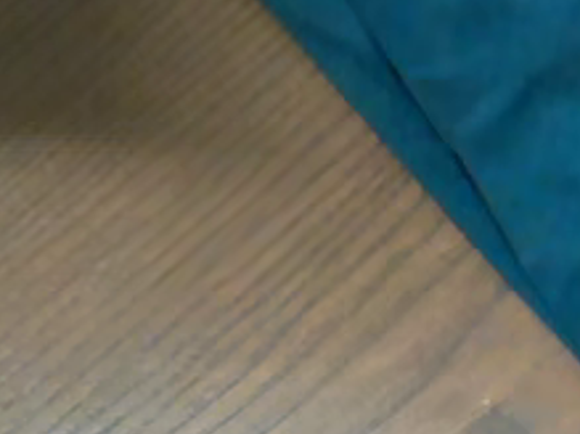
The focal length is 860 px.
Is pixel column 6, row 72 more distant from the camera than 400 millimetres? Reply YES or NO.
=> NO
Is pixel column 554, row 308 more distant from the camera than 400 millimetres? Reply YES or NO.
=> NO
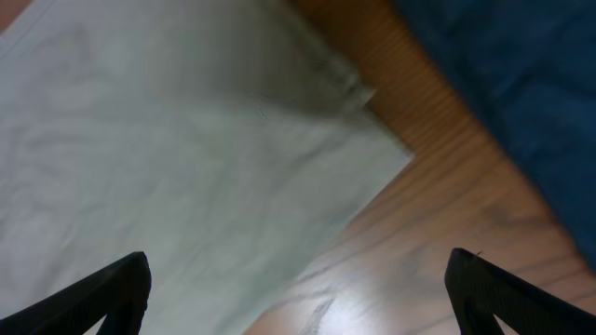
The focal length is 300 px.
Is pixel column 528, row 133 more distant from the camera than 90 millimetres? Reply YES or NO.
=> YES
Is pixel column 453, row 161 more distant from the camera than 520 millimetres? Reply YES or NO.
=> NO
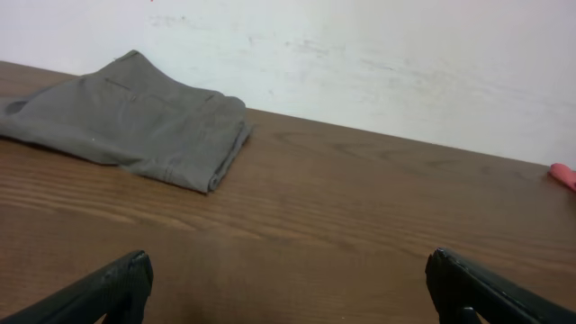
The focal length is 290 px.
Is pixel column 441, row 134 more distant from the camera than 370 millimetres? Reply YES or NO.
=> YES
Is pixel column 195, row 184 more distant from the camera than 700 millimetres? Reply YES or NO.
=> NO
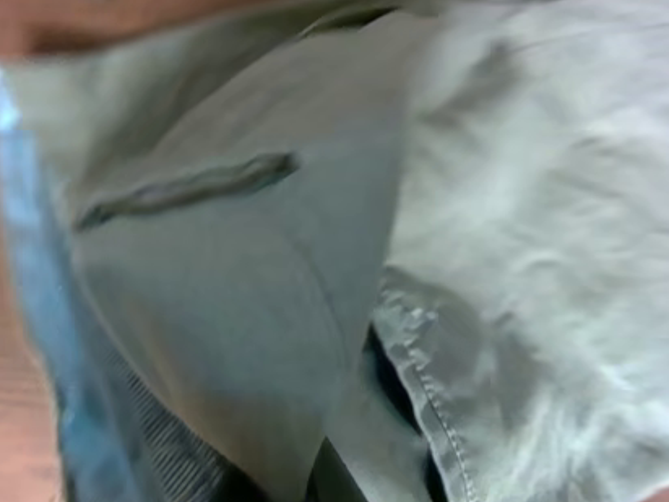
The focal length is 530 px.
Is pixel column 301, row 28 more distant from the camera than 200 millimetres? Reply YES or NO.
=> YES
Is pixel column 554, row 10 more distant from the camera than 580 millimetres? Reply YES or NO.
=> NO
